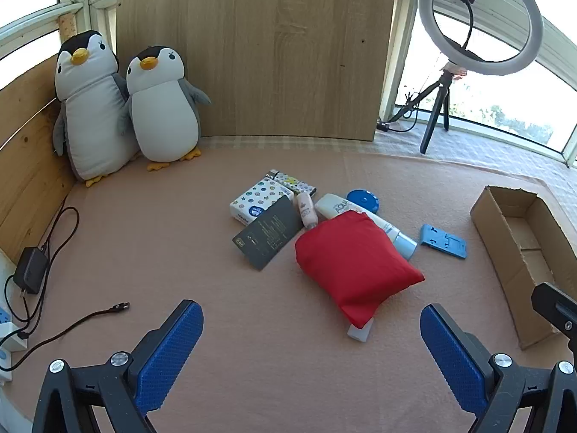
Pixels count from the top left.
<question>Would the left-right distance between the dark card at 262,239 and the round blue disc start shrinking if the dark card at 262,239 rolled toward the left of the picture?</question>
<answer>no</answer>
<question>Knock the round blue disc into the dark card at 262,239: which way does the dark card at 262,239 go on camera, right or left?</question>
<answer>left</answer>
